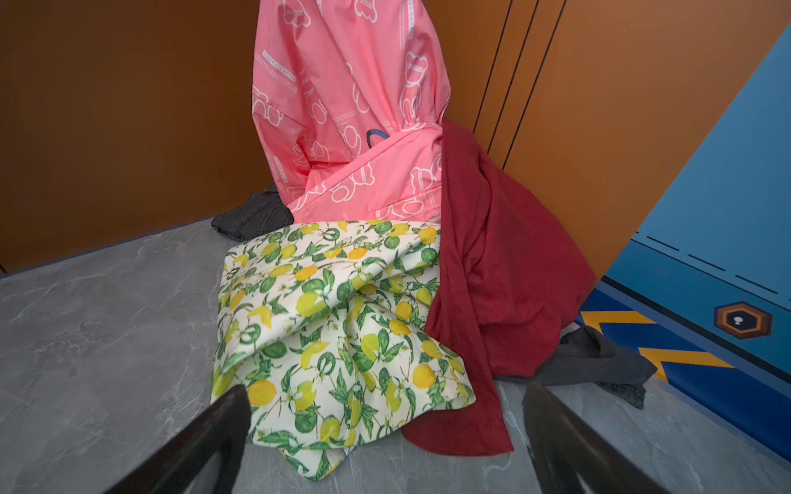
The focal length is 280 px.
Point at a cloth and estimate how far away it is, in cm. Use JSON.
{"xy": [515, 270], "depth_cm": 36.4}
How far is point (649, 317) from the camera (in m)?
0.40
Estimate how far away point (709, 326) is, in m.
0.36
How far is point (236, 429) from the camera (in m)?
0.09
